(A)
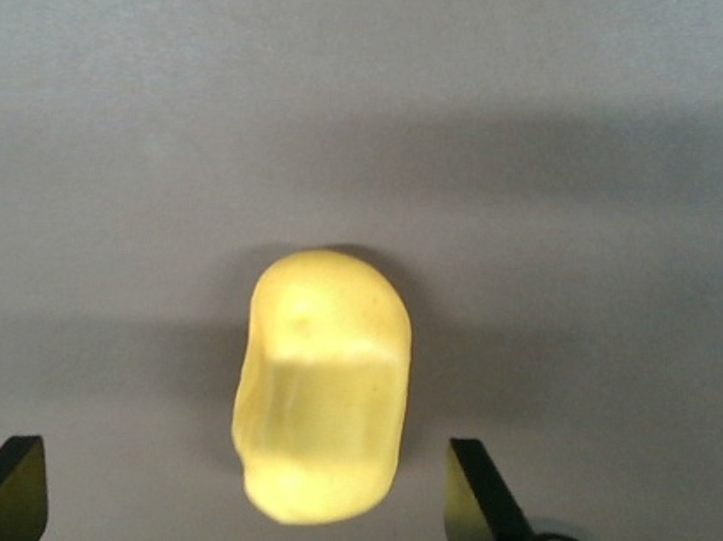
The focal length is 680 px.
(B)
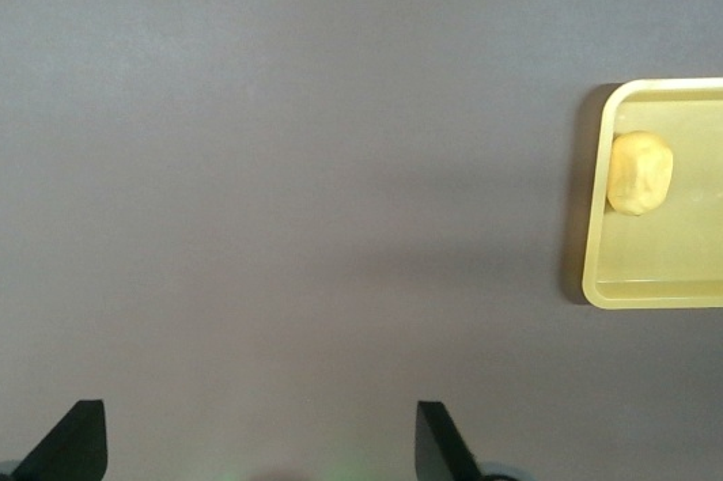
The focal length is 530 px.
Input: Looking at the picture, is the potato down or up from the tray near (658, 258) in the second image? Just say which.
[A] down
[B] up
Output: B
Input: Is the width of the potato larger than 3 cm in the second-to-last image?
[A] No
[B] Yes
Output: B
